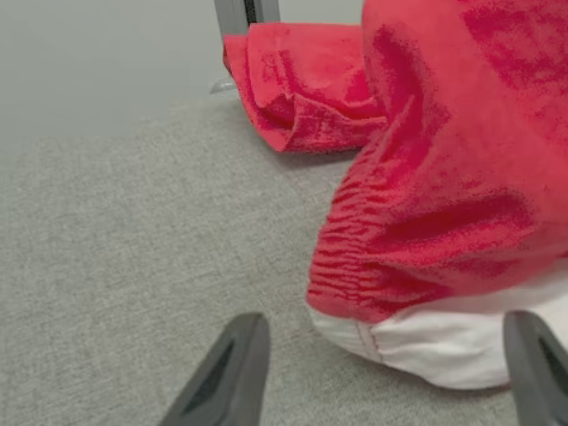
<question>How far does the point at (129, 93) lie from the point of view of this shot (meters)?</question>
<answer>0.669</answer>
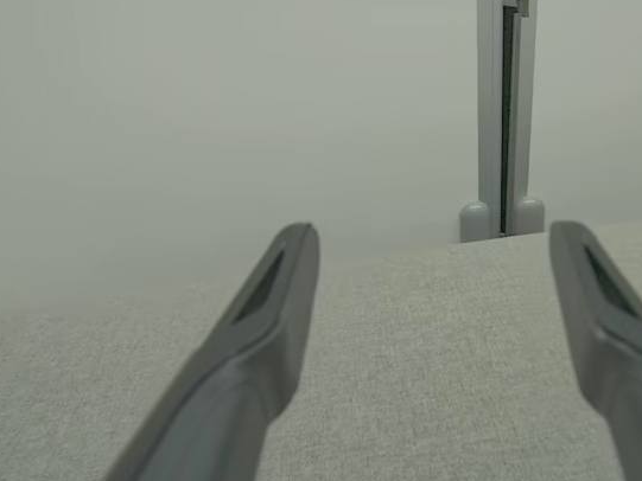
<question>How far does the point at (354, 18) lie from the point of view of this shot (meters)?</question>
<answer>0.619</answer>
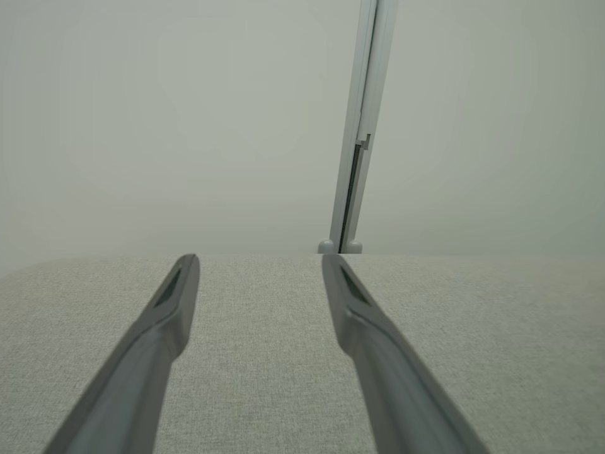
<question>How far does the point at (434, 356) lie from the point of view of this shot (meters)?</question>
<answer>0.279</answer>
